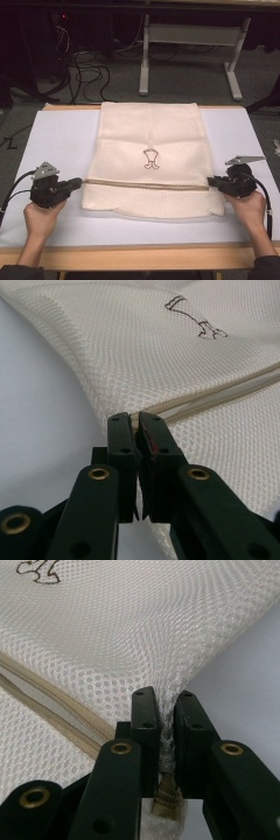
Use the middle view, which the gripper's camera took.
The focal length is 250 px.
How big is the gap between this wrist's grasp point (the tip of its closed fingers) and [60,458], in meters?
0.07

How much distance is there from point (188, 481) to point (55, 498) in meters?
0.10

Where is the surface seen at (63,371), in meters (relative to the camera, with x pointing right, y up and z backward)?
(-0.065, 0.041, -0.210)

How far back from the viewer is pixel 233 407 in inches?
8.02

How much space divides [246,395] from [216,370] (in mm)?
33

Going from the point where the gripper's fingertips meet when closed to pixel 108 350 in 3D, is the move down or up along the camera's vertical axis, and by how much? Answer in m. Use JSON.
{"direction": "up", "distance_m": 0.059}

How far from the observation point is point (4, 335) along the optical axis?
0.21 m

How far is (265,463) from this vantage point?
19.1 centimetres

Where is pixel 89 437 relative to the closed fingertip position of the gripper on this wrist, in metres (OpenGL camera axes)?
(-0.032, -0.006, -0.067)

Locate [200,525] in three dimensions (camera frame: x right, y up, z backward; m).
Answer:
(0.014, -0.024, -0.061)

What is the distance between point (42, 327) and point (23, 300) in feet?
0.12

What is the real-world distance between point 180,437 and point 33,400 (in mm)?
111

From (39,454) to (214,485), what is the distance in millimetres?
126

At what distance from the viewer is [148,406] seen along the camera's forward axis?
0.531 ft

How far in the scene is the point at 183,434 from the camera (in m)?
0.17

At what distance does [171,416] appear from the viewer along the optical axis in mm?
171

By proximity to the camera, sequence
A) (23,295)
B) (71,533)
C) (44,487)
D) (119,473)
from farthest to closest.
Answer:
(23,295), (44,487), (119,473), (71,533)

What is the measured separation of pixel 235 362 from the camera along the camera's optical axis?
0.23 m

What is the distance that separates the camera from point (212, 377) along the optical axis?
0.20 m

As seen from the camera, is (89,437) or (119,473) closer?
(119,473)

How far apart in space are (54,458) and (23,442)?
2.4 cm

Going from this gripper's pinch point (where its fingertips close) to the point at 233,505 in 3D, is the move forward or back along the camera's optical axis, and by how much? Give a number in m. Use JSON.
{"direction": "back", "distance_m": 0.051}

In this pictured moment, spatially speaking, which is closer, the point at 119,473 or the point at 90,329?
the point at 119,473

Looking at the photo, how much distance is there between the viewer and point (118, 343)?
19.6cm

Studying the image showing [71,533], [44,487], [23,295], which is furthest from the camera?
[23,295]

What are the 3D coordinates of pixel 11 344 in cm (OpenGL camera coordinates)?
(-11.4, 6.7, -21.1)
